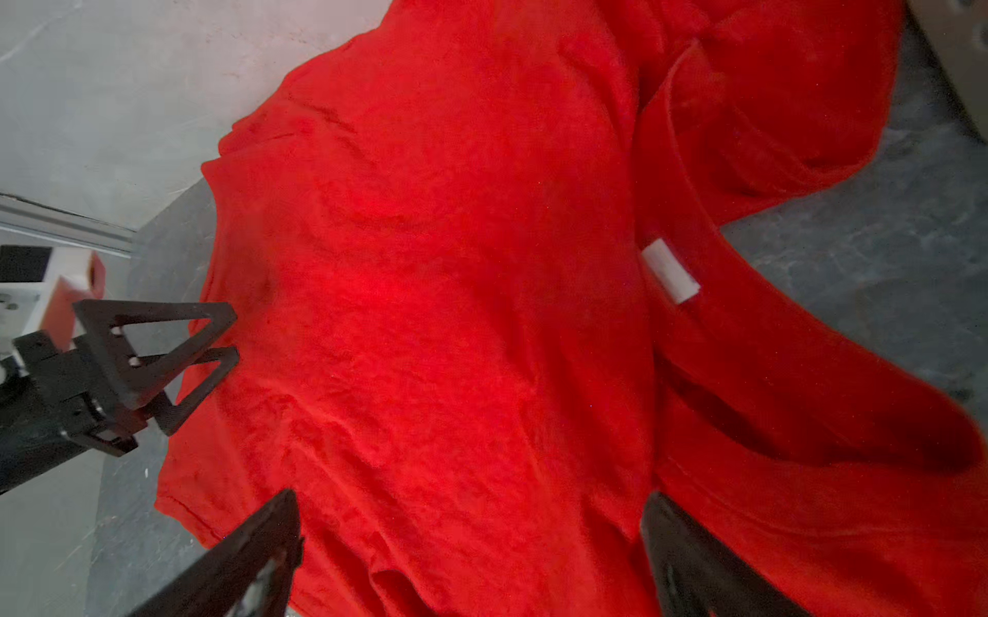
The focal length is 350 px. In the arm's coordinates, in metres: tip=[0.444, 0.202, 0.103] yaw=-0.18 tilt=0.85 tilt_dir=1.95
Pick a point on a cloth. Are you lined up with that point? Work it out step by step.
Cloth: pixel (475, 384)
Spot straight below the gripper: (543, 466)
Gap right in the picture ~ -0.045 m
Gap up in the picture ~ 0.033 m
Picture right, in the arm's axes = (cos(yaw), sin(yaw)) = (cos(-0.18), sin(-0.18)) = (0.984, -0.179)
Picture up, in the arm's axes = (-sin(yaw), cos(yaw)) = (0.179, 0.984)
Move = gap right * picture right + gap up * picture up = -0.045 * (0.984, -0.179) + 0.033 * (0.179, 0.984) = (-0.038, 0.041) m
Target = tip + move = (0.444, 0.202) + (-0.038, 0.041) = (0.406, 0.243) m
Distance to move = sqrt((-0.038)**2 + 0.041**2) = 0.056 m
Lined up (within 0.02 m)? 0.056 >= 0.02, so no
